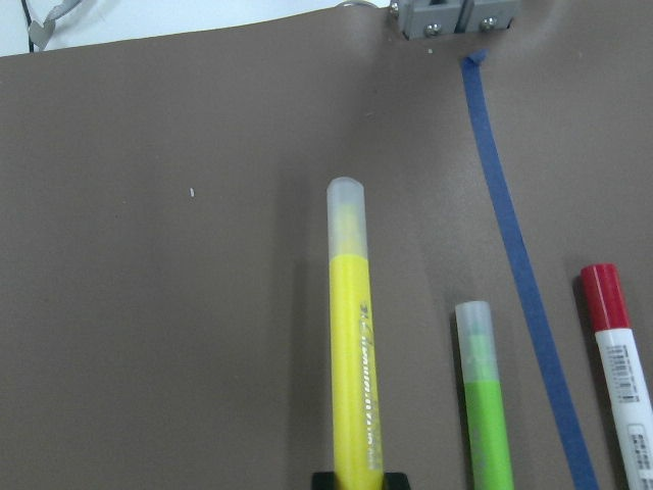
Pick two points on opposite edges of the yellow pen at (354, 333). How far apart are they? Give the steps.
Physical size ≈ 1.6 cm
Edges: (330, 335), (373, 333)
Size in pixels = √((373 - 330)² + (335 - 333)²) = 43 px
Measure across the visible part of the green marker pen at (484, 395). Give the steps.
Physical size ≈ 1.5 cm
Edges: (465, 398), (501, 394)
Size in pixels = √((501 - 465)² + (398 - 394)²) = 36 px
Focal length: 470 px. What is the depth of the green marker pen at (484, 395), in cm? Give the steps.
Depth = focal length · physical size / size in pixels = 470 · 1.5 / 36 = 19.6 cm
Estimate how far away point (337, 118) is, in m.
0.268
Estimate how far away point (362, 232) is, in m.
0.190
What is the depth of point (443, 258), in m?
0.239
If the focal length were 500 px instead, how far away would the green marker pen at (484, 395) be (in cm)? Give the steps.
Depth = focal length · physical size / size in pixels = 500 · 1.5 / 36 = 20.8 cm
